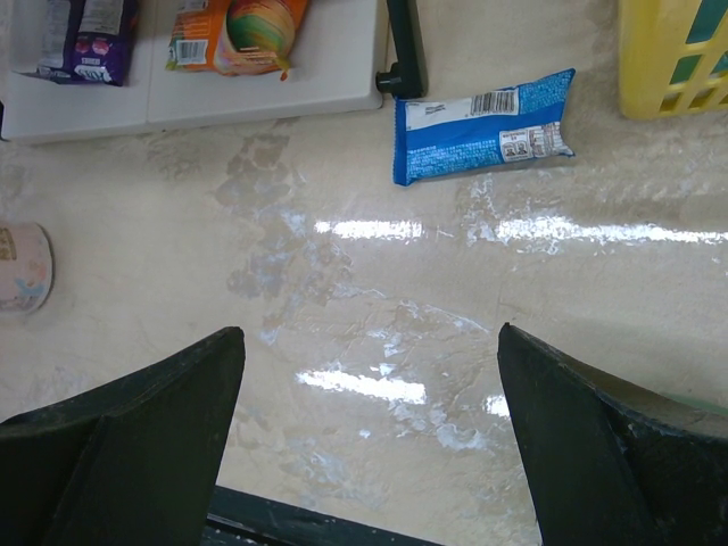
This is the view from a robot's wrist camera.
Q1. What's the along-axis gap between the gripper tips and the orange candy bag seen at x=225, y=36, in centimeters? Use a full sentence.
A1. In the gripper's forward direction, the gap from the tips to the orange candy bag seen at x=225, y=36 measures 26.9 cm.

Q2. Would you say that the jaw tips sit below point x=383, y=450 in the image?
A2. No.

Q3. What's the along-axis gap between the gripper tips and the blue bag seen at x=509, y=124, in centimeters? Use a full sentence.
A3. In the gripper's forward direction, the gap from the tips to the blue bag seen at x=509, y=124 measures 17.3 cm.

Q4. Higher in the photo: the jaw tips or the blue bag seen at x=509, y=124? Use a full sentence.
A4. The blue bag seen at x=509, y=124 is higher in the photo.

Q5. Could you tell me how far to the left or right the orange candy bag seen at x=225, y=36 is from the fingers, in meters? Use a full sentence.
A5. Lining my fingers up with the orange candy bag seen at x=225, y=36 takes a sideways move of 0.109 m to the left.

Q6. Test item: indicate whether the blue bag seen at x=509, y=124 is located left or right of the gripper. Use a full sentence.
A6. With respect to the fingers, the blue bag seen at x=509, y=124 is located on the right.

